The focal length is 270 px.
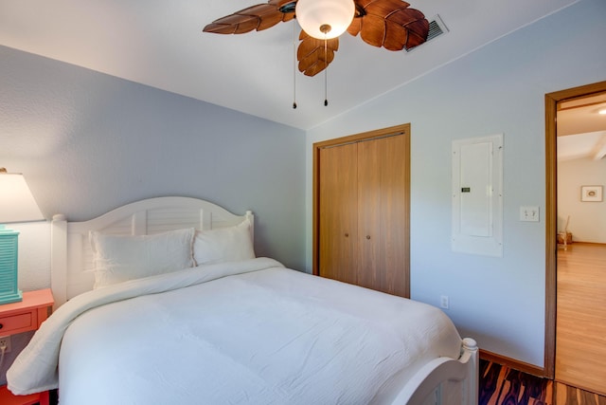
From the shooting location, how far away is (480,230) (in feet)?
7.00

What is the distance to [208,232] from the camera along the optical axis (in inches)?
89.4

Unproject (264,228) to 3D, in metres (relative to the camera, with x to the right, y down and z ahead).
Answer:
(-0.44, 0.29, 3.04)

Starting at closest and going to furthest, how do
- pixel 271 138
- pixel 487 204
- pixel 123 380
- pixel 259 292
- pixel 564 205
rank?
pixel 123 380, pixel 259 292, pixel 487 204, pixel 271 138, pixel 564 205

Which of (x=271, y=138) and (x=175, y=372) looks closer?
(x=175, y=372)

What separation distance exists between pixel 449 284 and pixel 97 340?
7.97ft

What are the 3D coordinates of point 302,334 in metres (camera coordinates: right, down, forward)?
(0.00, 0.56, 1.13)

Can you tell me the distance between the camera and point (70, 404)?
0.87 metres

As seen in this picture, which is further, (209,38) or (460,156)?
(460,156)

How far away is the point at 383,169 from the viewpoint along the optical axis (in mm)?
2764

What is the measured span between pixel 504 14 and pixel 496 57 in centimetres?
33

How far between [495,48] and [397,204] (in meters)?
1.46

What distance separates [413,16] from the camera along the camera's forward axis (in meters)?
1.23

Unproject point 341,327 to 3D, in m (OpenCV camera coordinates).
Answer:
(0.17, 0.56, 1.19)

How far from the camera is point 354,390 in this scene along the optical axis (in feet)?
2.67

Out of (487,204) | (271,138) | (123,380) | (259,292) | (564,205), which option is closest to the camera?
(123,380)

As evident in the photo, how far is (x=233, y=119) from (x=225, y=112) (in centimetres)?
10

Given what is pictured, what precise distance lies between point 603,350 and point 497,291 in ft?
3.36

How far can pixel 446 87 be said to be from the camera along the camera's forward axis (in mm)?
2311

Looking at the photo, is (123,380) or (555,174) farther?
(555,174)

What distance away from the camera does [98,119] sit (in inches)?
77.7

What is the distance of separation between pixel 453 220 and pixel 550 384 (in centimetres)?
123

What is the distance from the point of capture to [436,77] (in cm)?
236
